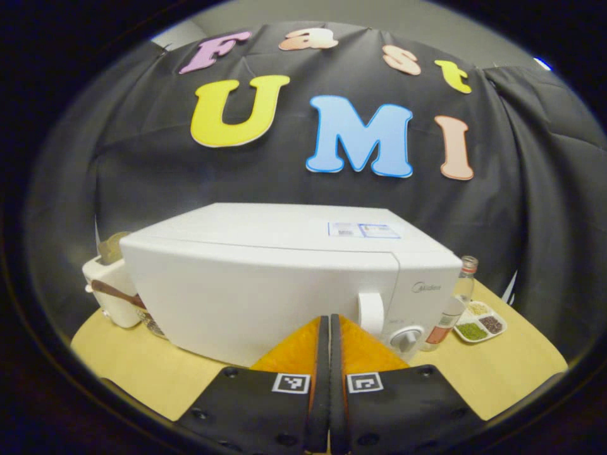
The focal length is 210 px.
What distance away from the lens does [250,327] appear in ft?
0.657

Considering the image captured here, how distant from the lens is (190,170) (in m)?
0.614

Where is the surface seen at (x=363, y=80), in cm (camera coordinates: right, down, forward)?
(19.9, -64.0, 54.8)

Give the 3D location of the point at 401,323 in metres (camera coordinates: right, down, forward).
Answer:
(0.110, 0.127, 0.189)

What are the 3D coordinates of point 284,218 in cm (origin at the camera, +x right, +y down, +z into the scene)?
(-3.1, -1.7, 33.1)

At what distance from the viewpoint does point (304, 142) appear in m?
0.609

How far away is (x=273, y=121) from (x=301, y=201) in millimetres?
332

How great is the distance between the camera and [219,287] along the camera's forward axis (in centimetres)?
18.5

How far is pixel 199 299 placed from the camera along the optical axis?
0.639ft

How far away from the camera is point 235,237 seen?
22.5 centimetres

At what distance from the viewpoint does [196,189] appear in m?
0.641

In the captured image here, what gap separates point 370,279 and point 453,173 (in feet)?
2.365

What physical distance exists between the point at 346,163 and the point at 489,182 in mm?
632

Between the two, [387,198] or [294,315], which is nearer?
[294,315]

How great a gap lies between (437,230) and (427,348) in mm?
504

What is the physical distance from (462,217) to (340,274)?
723mm

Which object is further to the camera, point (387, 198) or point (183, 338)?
point (387, 198)

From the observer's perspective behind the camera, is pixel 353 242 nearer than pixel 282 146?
Yes

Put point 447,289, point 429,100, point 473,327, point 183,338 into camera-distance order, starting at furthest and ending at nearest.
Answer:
point 429,100 → point 473,327 → point 183,338 → point 447,289

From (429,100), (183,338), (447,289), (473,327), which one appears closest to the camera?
(447,289)

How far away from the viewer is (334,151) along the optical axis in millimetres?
618

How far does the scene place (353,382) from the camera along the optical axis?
0.194 feet

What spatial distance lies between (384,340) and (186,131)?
85.4cm
